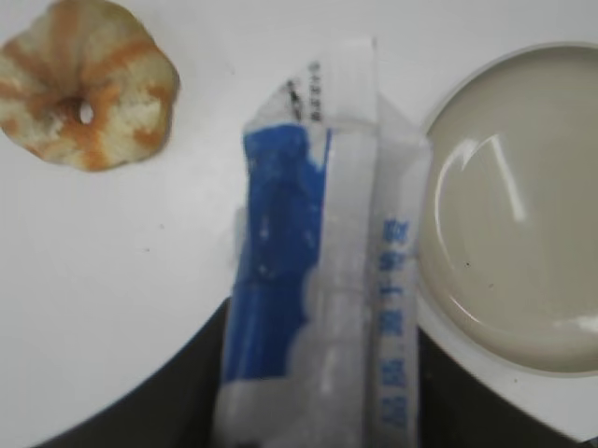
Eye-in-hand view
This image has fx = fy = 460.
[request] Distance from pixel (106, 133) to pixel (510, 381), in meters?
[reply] Somewhere around 0.302 m.
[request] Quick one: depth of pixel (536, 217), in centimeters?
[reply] Depth: 29.4 cm.
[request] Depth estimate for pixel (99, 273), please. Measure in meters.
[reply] Roughly 0.296 m from the viewpoint.
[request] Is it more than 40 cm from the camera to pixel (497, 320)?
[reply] no
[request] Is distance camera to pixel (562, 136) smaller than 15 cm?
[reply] no
